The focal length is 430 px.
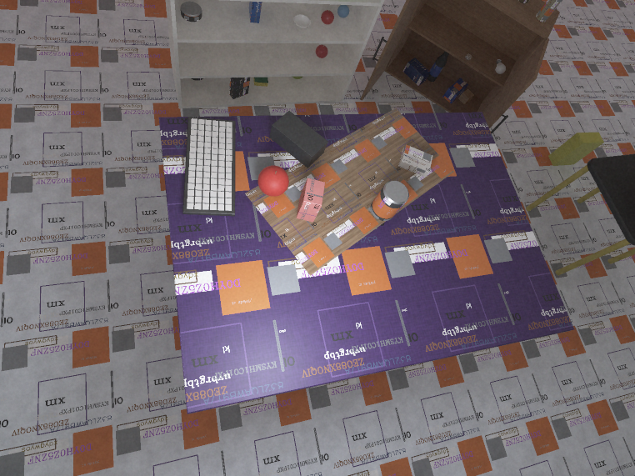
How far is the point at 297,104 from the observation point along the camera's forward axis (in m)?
2.289

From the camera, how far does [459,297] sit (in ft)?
3.907

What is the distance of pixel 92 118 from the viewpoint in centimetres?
197.4

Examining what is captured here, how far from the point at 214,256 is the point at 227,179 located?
216mm

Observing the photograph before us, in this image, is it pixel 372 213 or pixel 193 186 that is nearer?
pixel 193 186

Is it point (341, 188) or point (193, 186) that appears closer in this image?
point (193, 186)

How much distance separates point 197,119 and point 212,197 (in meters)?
0.253

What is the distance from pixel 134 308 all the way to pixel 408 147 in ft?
3.929

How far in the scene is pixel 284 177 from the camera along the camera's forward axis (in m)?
1.131

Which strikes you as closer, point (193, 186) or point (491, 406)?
point (193, 186)

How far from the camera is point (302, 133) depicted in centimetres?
121.7

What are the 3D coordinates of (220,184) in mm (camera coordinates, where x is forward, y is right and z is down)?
(1142, -257, -142)

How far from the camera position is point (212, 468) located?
1.531m

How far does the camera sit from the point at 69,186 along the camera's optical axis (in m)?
1.823

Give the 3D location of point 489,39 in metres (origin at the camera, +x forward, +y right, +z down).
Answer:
(2.335, 0.940, -1.084)

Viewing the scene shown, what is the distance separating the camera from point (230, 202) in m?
1.125

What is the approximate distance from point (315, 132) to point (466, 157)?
529 mm
